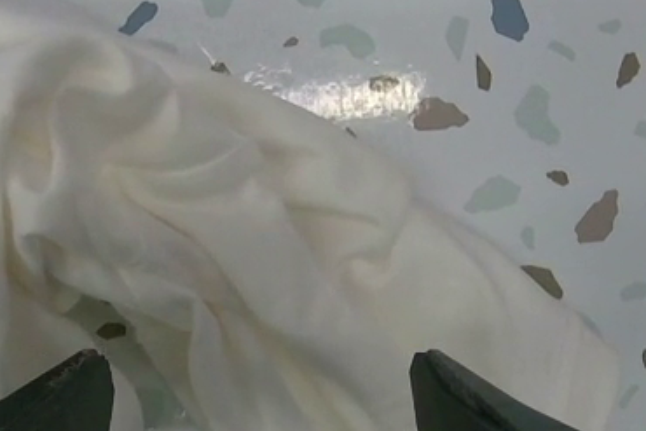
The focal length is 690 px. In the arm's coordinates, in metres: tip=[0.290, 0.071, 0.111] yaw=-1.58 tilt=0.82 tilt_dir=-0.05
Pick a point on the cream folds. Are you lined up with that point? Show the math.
Cream folds: at (215, 239)
Spot straight below the gripper: (253, 338)
Offset right in the image: about -0.010 m
Offset up in the image: about 0.028 m
Image right, in the arm's axes = (cos(yaw), sin(yaw)) = (cos(-1.58), sin(-1.58)) = (-0.009, -1.000)
Image up, in the arm's axes = (-sin(yaw), cos(yaw)) = (1.000, -0.009)
Move = offset right * image right + offset up * image up = -0.010 * (-0.009, -1.000) + 0.028 * (1.000, -0.009) = (0.028, 0.010) m
Goal = tip + move = (0.290, 0.071) + (0.028, 0.010) = (0.318, 0.081) m
Length of the move = sqrt(0.028^2 + 0.010^2) = 0.030 m
Lined up (within 0.02 m)? 0.030 >= 0.02, so no
